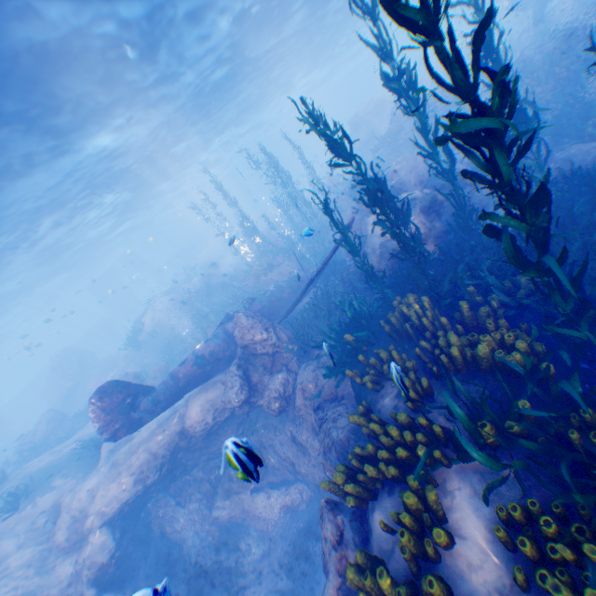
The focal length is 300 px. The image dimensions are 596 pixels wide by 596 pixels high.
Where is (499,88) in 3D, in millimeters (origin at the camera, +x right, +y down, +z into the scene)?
(1981, -2054, 2928)

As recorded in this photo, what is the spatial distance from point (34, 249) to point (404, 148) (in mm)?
29361

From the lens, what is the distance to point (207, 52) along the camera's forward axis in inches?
665

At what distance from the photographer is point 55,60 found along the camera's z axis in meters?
10.4

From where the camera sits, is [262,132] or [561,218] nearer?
[561,218]

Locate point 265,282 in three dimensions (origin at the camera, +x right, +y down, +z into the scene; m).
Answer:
(-1.98, -0.95, 18.38)

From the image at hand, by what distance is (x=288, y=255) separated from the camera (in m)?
19.8

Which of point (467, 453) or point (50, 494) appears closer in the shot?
point (467, 453)

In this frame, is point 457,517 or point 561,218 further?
point 561,218

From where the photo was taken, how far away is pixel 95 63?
1179cm

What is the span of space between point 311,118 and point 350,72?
74857 mm

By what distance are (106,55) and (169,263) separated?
41.7m

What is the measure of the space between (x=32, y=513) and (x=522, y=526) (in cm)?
1729

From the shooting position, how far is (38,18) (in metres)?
8.76

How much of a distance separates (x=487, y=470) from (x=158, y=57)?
1945 cm

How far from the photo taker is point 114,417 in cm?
972

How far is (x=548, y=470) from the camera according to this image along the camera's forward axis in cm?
329

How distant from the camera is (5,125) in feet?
37.0

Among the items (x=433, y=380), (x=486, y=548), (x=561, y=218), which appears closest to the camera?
(x=486, y=548)

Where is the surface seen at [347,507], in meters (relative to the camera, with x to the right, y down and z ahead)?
(0.89, 3.74, 5.34)

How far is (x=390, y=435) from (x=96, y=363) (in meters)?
36.1

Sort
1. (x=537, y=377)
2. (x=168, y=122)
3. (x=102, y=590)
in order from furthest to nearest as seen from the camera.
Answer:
1. (x=168, y=122)
2. (x=102, y=590)
3. (x=537, y=377)

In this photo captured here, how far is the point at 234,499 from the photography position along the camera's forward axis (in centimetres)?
1138
